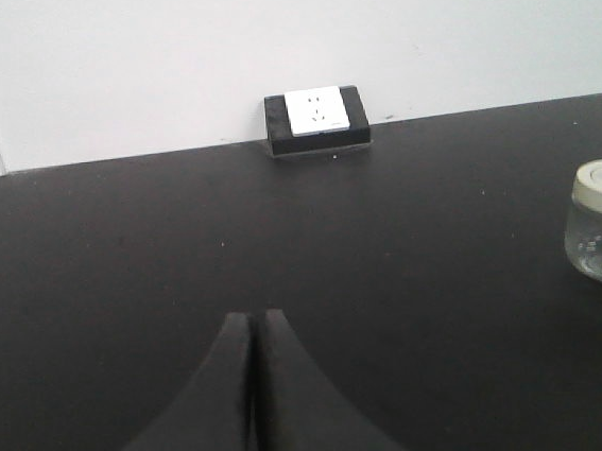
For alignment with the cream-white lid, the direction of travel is right.
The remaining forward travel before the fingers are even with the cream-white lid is 0.273 m.
